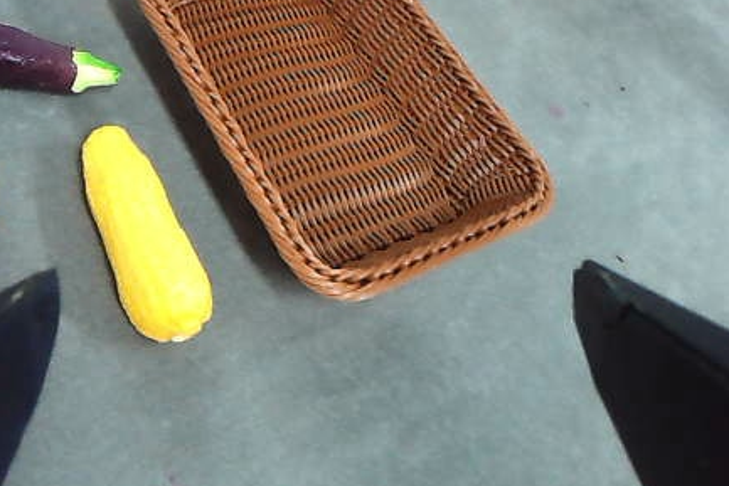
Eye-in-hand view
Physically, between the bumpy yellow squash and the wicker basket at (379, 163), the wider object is the wicker basket.
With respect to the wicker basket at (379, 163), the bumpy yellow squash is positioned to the left in the frame.
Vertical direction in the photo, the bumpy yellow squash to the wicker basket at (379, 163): up.
